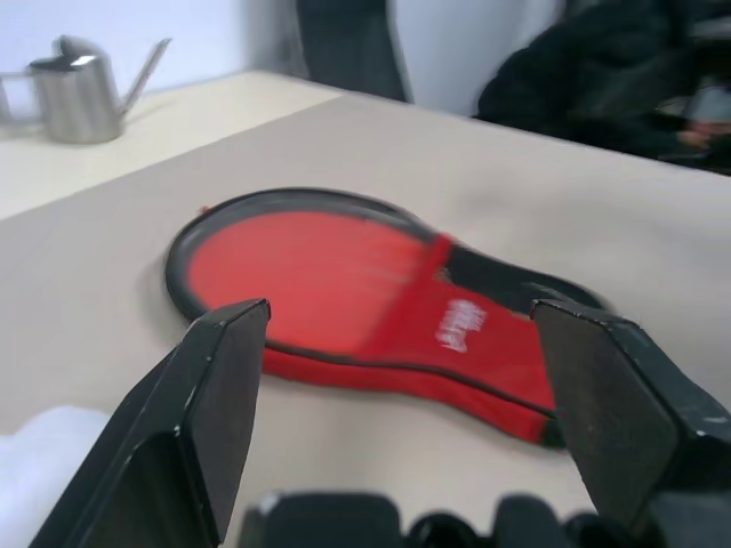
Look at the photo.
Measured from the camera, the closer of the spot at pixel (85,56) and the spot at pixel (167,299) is the spot at pixel (167,299).
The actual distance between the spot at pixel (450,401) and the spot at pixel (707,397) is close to 6.1 inches.
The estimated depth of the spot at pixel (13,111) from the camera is 19.6 inches.
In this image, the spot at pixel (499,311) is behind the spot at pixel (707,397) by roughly 7.4 inches.
